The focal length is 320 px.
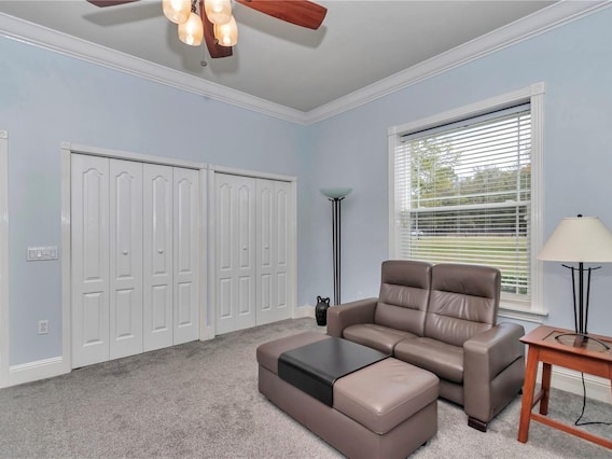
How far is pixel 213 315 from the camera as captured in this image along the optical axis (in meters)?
3.92

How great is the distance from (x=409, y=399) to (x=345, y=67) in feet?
10.4

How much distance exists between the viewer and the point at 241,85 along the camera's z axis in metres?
3.91

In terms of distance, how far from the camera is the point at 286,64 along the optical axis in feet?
11.2

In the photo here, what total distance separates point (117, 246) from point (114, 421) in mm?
1703

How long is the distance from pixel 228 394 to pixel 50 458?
42.4 inches

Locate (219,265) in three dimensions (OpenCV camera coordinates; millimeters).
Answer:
(-1060, 443, 4007)

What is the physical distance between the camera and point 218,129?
4.01 metres

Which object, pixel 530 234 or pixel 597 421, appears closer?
pixel 597 421

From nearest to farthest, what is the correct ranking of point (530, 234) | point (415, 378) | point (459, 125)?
point (415, 378), point (530, 234), point (459, 125)

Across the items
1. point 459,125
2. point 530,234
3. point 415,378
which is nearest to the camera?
point 415,378

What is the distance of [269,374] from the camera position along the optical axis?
2338mm

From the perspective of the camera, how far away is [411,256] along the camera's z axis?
12.1 feet

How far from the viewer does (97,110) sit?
10.5 feet

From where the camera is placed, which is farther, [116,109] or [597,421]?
[116,109]

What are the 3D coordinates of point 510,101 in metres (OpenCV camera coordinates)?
(1.78, -1.11, 2.79)

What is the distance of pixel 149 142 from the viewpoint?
349 cm

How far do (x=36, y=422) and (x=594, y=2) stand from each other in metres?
4.90

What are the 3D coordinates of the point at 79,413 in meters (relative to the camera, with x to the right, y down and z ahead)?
(-1.57, 1.28, 2.29)

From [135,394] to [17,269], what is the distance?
1.48 meters

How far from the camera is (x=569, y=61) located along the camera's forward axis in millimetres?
2493

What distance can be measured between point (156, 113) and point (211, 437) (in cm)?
314

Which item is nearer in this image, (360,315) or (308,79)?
(360,315)
